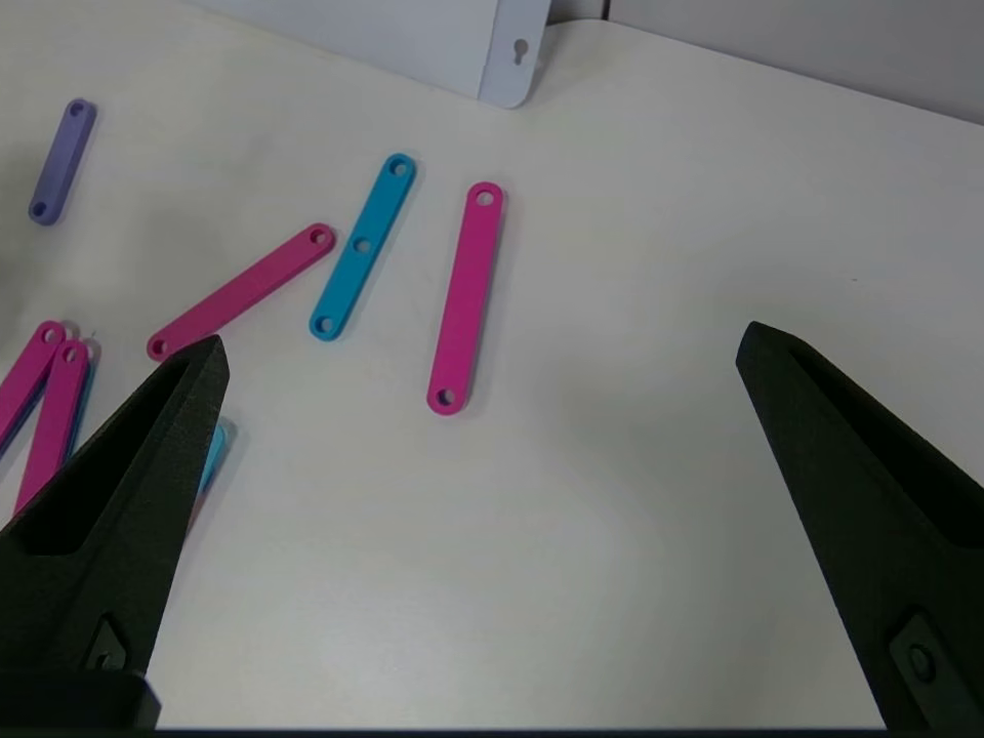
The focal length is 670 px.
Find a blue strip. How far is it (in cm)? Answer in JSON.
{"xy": [393, 182], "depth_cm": 38.8}
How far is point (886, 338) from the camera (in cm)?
33.5
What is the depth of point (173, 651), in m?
0.356
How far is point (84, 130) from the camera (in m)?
0.436
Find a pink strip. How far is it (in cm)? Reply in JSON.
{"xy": [270, 273], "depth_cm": 38.9}
